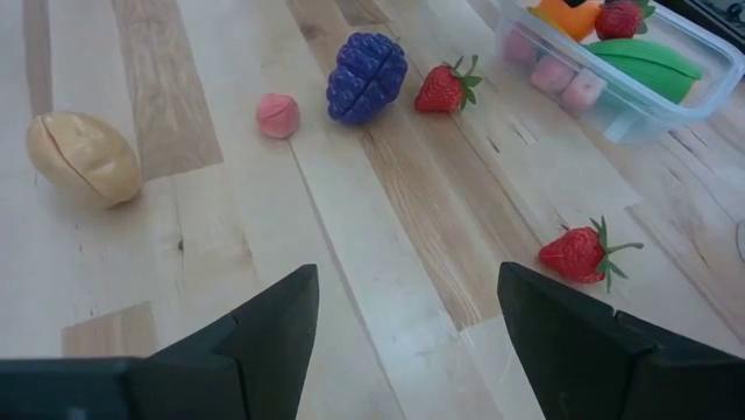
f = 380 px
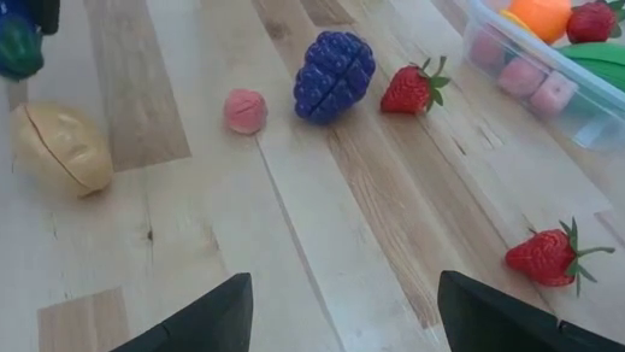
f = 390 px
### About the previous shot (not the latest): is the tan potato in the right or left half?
Left

